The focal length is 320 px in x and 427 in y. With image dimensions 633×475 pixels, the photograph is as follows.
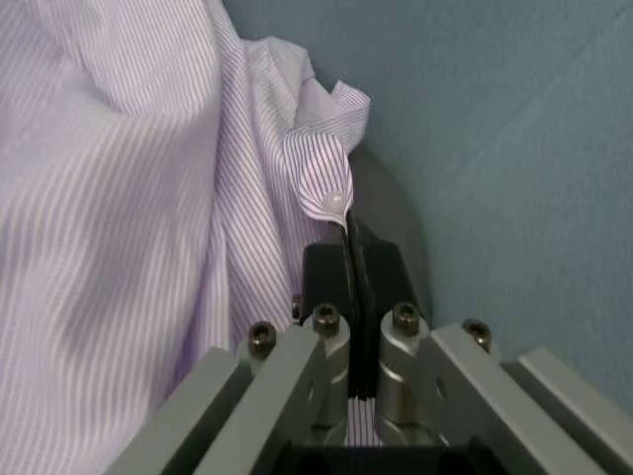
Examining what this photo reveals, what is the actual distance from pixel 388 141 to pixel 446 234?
3.41 inches

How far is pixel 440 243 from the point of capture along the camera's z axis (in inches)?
11.89

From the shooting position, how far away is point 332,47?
0.277 metres

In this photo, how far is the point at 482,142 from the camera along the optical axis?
271 mm

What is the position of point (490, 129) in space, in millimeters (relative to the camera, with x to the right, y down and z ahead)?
(146, -69, 265)

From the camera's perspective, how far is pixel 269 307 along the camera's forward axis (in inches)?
5.77

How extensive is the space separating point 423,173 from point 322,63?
125 millimetres

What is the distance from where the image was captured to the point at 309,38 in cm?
27.9

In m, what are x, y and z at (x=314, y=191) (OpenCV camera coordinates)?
(0.000, -0.017, 0.154)

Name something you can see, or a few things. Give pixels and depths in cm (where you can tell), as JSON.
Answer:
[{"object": "button", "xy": [333, 202], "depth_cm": 15.4}, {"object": "striped shirt", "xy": [129, 198]}]

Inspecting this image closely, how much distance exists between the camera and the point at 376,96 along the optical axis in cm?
28.7

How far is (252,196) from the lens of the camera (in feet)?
0.519

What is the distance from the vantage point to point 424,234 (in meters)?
0.318
